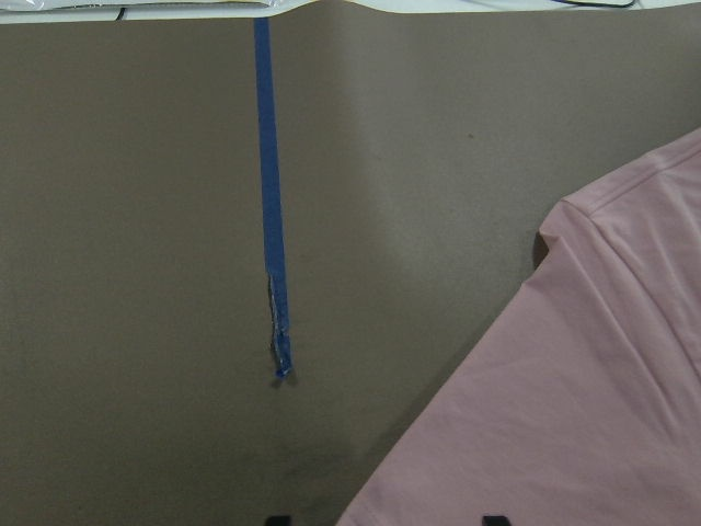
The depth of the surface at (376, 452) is 22 centimeters.
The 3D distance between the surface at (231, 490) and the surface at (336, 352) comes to 7 centimeters.
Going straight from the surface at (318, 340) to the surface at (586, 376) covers 13 centimeters.
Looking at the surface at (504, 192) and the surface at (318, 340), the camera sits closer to the surface at (318, 340).
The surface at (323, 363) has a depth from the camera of 23 centimeters.
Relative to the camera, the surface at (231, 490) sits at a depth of 20 centimeters.
